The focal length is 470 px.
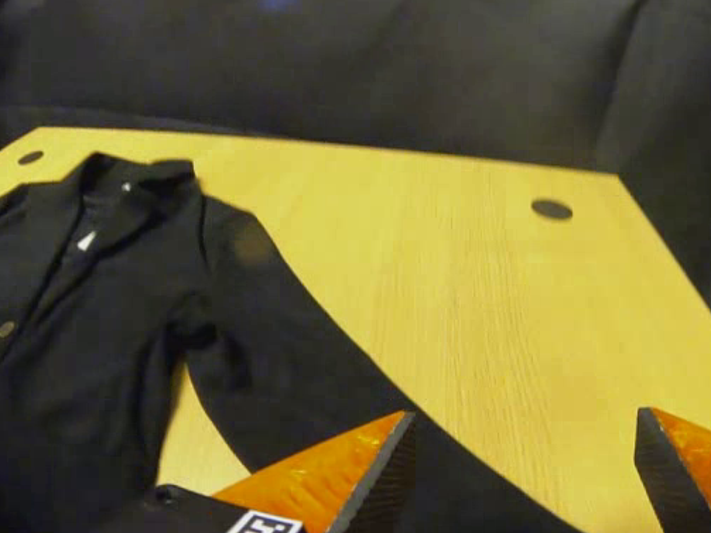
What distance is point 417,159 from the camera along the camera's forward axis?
2.209ft

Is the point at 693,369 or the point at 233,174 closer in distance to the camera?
the point at 693,369

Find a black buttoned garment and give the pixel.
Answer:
[36, 335]

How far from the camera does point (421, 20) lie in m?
0.638

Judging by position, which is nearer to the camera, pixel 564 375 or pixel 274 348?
pixel 564 375

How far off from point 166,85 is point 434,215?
0.683m

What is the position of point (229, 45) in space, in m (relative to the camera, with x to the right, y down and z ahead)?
(-0.268, -0.439, 0.754)

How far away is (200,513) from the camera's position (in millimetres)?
86

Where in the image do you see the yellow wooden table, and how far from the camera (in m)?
(472, 293), 0.400 m

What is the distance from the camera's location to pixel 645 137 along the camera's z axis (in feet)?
2.035

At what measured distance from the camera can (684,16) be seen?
0.479 m

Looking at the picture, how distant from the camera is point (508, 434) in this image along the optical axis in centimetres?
26.8

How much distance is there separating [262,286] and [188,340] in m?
0.092

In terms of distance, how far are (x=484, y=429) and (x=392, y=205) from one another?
0.338 metres

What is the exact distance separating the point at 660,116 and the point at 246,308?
26.78 inches

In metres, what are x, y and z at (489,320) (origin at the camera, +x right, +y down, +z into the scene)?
(0.109, 0.050, 0.368)

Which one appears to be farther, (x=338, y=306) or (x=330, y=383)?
(x=338, y=306)

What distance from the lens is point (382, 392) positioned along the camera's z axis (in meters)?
0.312

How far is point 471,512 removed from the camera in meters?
0.224
